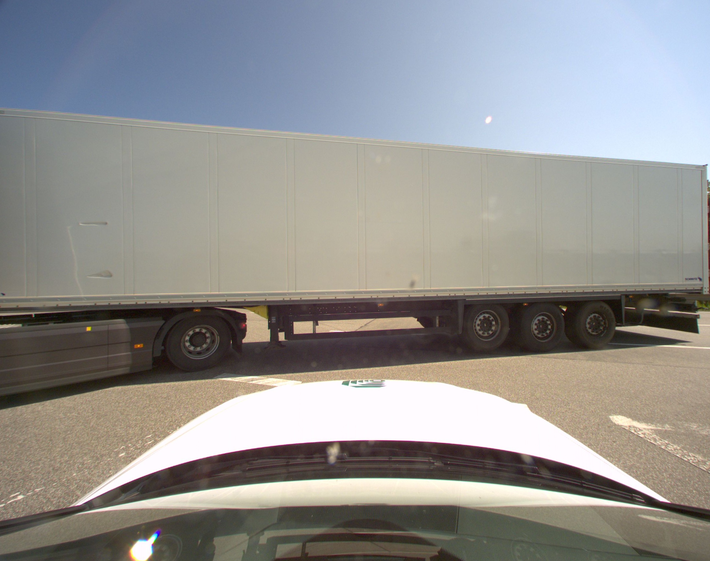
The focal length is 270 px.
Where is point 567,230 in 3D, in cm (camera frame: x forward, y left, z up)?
(551, -431, 99)

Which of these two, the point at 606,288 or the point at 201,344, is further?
the point at 606,288

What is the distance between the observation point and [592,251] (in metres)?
5.60

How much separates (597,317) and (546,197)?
2.84 meters

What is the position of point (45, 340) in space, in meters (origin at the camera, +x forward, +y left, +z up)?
(3.60, 4.27, -0.83)

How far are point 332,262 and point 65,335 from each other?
3.97m

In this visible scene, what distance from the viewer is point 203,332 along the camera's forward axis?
477cm

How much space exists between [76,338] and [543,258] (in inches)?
318

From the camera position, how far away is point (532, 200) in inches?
212

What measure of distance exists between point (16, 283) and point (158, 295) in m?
1.92

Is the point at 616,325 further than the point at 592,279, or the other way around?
the point at 616,325

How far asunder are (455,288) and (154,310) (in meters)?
6.73

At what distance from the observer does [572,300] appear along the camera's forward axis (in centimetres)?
614

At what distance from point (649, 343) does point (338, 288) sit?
703cm

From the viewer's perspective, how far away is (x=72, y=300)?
13.4ft

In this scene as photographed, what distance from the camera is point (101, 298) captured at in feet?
13.6

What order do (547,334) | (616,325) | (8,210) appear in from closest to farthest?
(8,210)
(547,334)
(616,325)

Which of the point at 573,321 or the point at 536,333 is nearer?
the point at 536,333

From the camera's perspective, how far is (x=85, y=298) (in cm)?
411

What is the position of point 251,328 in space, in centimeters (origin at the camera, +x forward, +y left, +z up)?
(498, 204, -92)

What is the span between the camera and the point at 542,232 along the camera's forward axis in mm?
5424

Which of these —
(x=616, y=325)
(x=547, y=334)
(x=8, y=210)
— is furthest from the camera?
(x=616, y=325)

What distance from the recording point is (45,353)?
3.63 m
